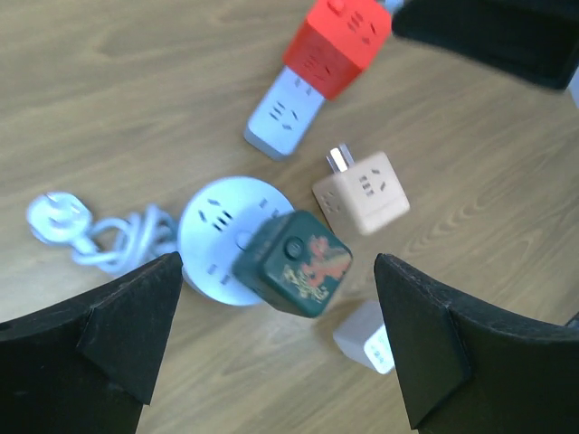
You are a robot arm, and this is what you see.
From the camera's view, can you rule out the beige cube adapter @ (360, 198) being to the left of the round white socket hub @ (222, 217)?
Yes
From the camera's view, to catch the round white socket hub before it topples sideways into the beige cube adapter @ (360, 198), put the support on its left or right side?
Right
